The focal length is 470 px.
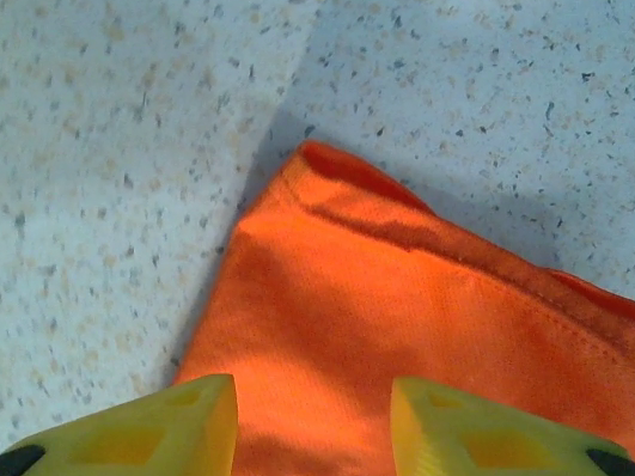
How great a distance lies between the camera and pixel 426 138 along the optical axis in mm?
156

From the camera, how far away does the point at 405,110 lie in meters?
0.154

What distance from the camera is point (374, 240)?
0.140 meters

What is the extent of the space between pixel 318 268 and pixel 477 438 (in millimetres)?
84

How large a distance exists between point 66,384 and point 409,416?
0.116 m

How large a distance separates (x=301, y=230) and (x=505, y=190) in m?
0.076

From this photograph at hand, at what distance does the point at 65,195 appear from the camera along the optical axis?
0.451 feet

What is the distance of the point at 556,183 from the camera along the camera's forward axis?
167 millimetres

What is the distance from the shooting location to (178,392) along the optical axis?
0.264ft

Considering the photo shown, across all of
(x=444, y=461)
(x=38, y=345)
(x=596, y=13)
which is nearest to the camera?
(x=444, y=461)

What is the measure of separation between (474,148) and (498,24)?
0.042 metres

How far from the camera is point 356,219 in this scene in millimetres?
138

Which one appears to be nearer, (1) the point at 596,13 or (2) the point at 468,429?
(2) the point at 468,429

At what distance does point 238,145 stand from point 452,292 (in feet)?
0.270

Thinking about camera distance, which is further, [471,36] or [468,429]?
[471,36]

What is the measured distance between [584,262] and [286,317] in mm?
112

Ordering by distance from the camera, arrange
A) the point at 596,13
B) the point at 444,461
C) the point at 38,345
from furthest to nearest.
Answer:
1. the point at 596,13
2. the point at 38,345
3. the point at 444,461

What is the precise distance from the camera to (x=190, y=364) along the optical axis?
0.145 metres

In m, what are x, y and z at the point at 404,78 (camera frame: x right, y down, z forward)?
(0.029, -0.052, 0.152)

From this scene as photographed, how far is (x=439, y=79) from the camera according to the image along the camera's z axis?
0.507 ft

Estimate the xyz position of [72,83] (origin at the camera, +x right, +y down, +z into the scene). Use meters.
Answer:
(-0.072, -0.046, 0.134)

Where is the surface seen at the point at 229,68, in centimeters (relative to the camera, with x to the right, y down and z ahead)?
(-2.7, -5.2, 14.2)

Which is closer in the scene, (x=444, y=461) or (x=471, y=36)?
(x=444, y=461)
